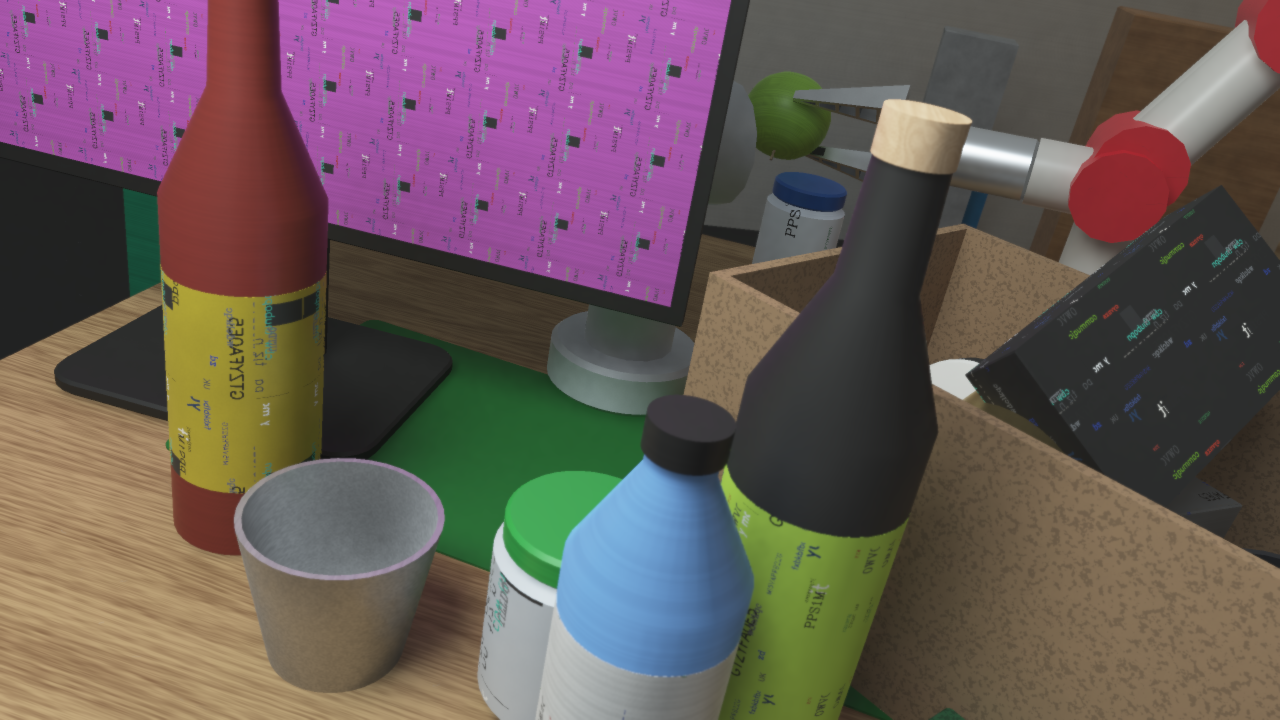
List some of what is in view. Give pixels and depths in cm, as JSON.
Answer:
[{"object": "box", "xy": [1152, 351], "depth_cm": 46.1}, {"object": "cup", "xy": [337, 538], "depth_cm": 49.8}]

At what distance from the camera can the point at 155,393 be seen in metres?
0.632

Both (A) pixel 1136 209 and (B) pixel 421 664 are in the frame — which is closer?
(B) pixel 421 664

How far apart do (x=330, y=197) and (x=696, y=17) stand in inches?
10.03

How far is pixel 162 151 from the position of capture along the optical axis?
0.638m

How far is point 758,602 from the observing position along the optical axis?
0.393m

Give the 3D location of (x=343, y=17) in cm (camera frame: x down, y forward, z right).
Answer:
(-19.7, 57.5, -17.1)

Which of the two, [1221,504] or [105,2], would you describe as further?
[105,2]

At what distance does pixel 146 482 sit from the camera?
57.0 centimetres

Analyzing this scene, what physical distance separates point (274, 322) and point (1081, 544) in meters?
0.372

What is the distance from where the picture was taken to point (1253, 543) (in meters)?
0.597

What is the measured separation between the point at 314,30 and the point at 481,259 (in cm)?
16.3

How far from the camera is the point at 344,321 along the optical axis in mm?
763

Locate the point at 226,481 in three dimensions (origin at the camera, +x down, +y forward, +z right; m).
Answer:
(0.061, 0.505, -0.209)

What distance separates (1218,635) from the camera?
14.81 inches

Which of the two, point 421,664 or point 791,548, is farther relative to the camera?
point 421,664

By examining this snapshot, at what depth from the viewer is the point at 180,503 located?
1.712 feet

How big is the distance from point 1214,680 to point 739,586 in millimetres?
194
